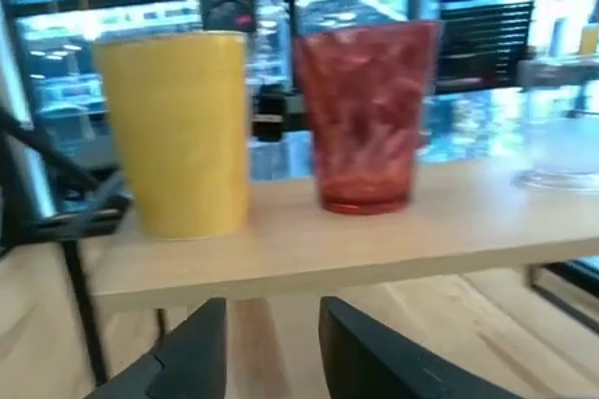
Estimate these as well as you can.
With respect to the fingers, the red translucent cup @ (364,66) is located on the right.
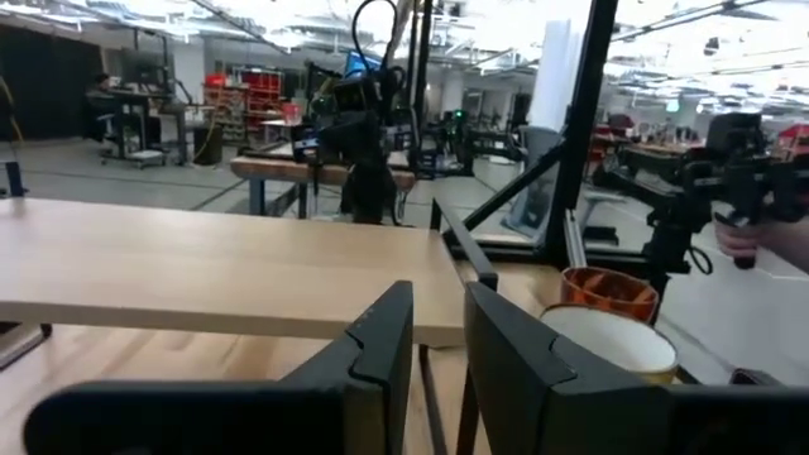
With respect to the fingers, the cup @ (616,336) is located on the right.
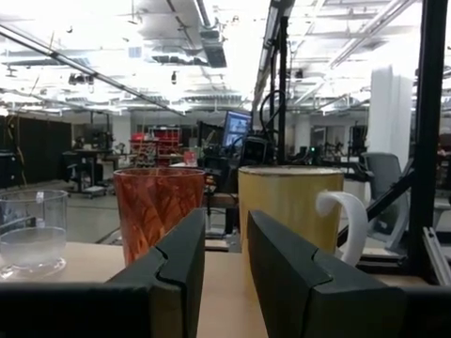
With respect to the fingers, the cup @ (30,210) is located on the left.
